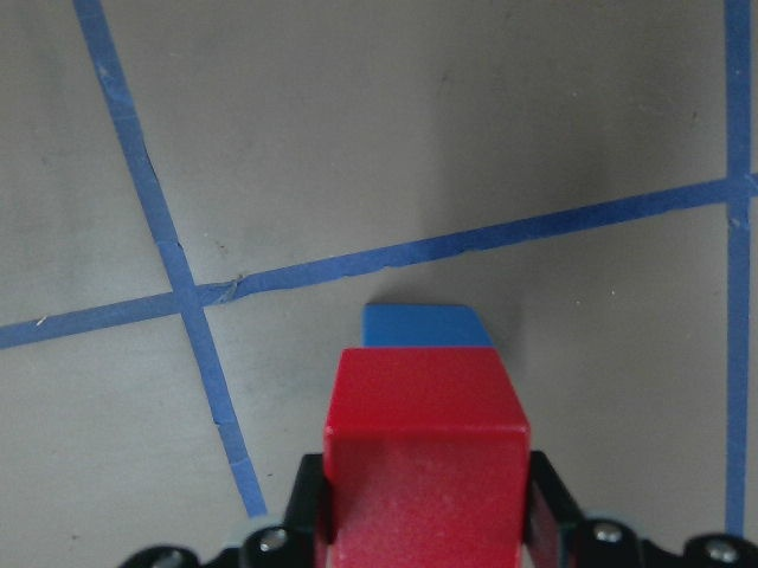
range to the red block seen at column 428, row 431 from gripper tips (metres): 0.03
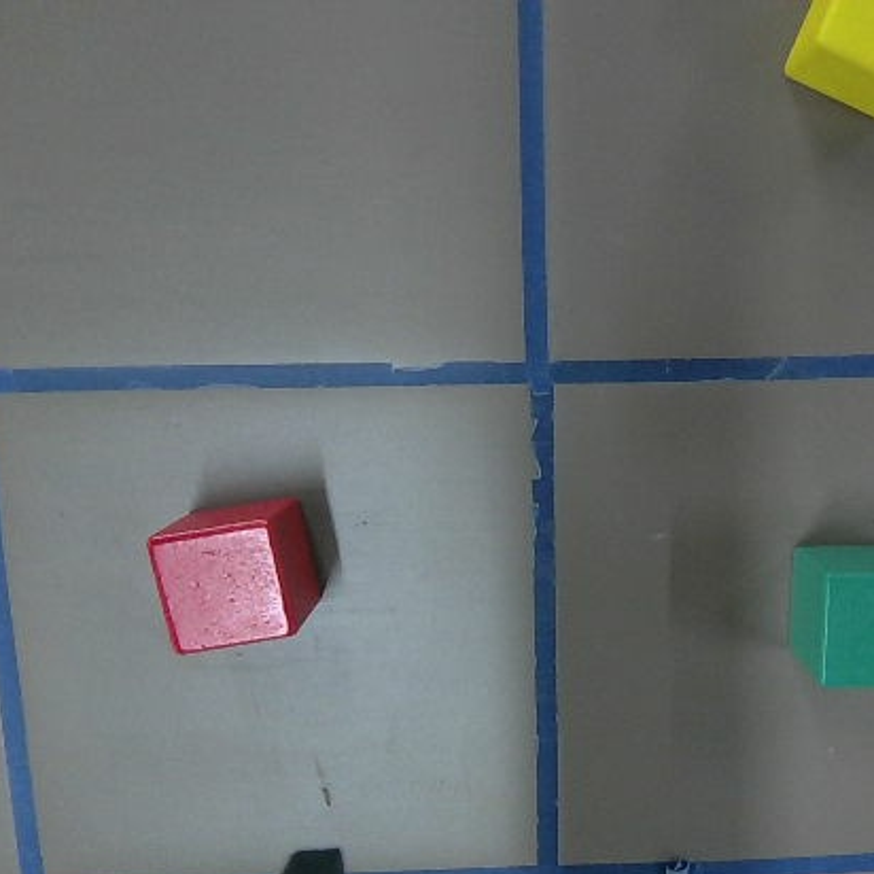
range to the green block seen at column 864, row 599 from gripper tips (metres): 0.26
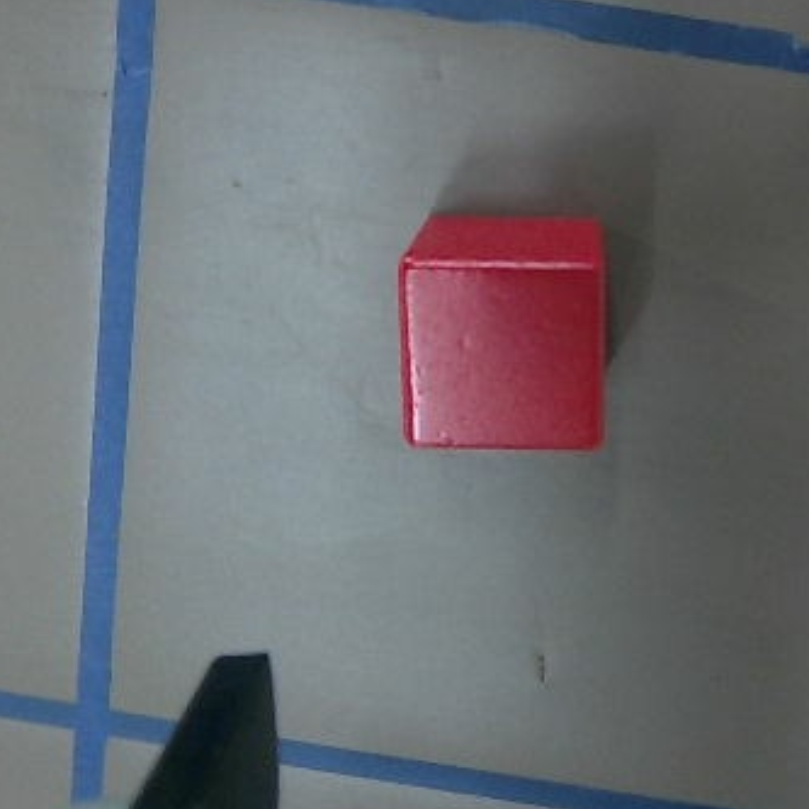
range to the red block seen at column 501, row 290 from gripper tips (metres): 0.12
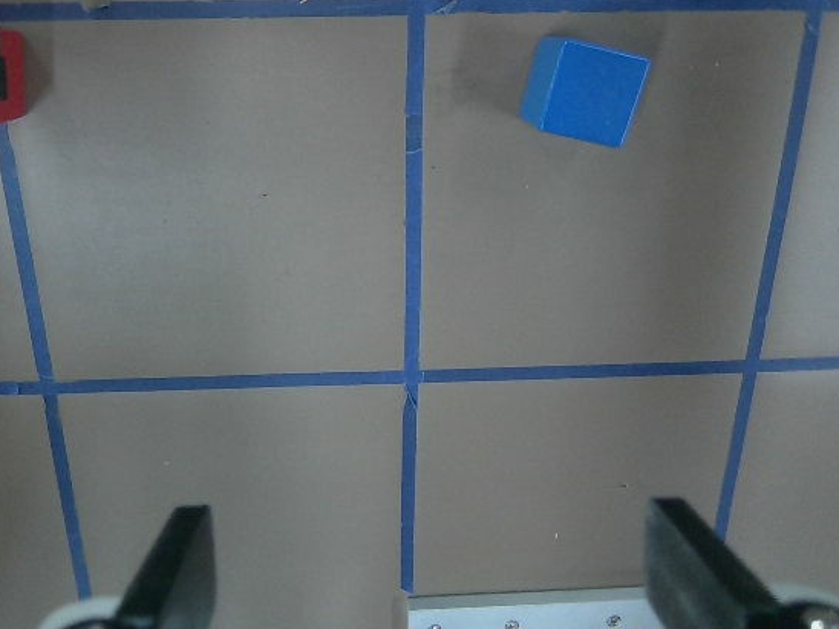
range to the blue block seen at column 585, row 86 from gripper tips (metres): 0.29
